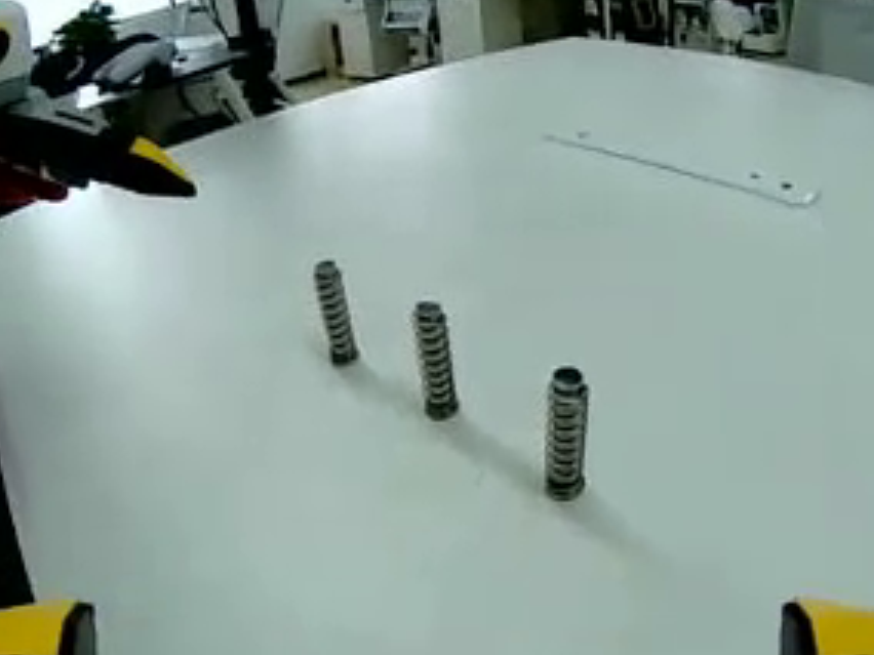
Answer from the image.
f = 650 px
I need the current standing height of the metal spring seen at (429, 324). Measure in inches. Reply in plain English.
Its top is 2.2 inches up.
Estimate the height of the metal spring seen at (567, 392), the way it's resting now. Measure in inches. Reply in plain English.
I'd say 2.2 inches.
